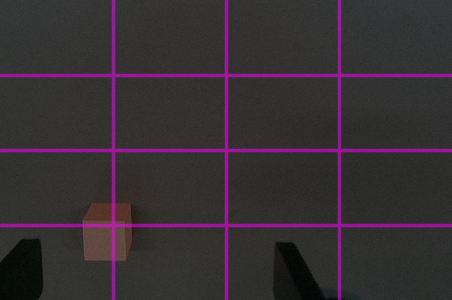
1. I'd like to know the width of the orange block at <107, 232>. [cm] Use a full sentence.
The estimated width of the orange block at <107, 232> is 7.1 centimetres.
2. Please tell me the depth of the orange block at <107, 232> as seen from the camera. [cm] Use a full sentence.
From the viewpoint of this photo, the orange block at <107, 232> is 55.5 centimetres away.
